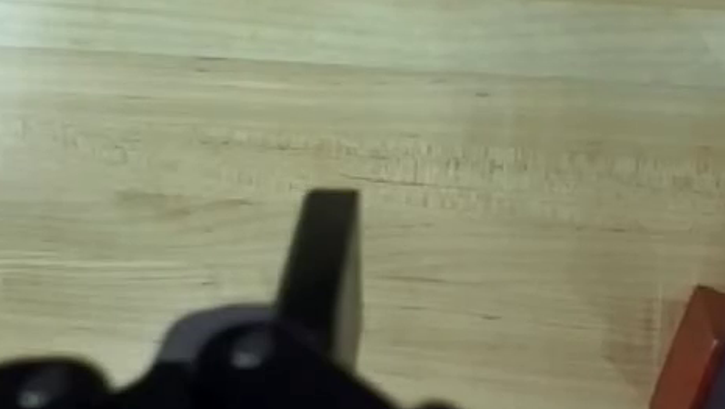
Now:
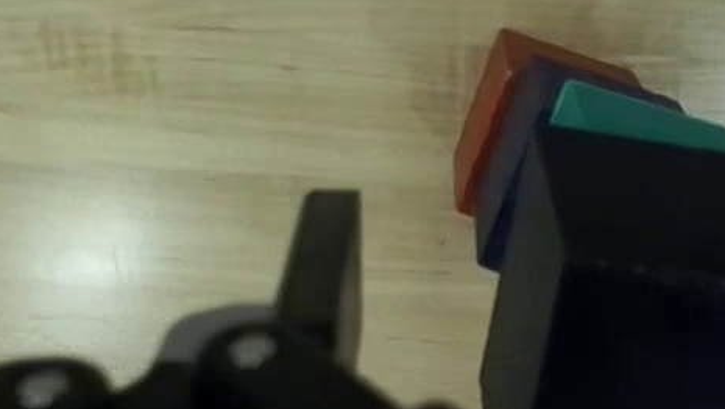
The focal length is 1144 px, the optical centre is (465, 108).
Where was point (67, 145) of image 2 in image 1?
hidden
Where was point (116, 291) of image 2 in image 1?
out of view
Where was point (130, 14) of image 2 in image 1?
hidden
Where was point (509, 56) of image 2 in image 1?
[708, 319]
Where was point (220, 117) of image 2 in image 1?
[423, 362]
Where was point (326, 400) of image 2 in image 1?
on the gripper
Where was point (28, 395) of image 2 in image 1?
on the gripper
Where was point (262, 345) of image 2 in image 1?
on the gripper
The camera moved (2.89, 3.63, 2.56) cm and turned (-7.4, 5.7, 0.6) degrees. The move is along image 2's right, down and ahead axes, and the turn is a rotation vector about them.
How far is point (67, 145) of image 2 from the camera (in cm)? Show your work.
Same point in image 1: hidden, so can't triangulate
Depth by eye ≈ 41.0 cm
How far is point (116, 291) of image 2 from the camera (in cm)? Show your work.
Same point in image 1: out of view, so can't triangulate
Depth by eye ≈ 42.8 cm
